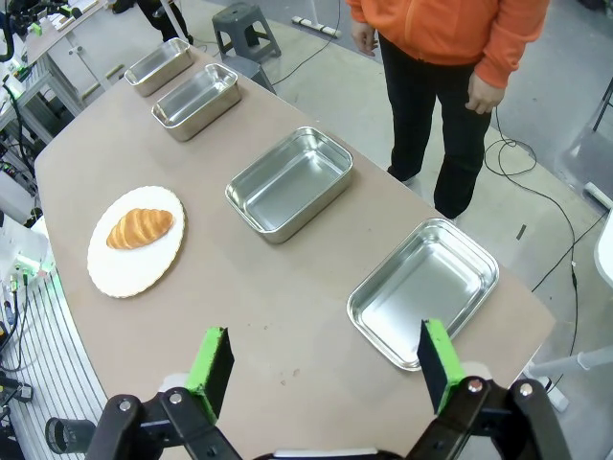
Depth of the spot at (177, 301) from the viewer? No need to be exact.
I'd say 52 cm.
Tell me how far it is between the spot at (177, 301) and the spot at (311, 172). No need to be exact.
Roughly 31 cm in a straight line.
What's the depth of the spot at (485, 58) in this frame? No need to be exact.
I'd estimate 60 cm.
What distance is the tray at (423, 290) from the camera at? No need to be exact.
It's about 46 cm away.
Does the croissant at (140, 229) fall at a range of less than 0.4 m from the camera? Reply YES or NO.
NO
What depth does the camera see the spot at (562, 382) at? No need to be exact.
102 cm from the camera.
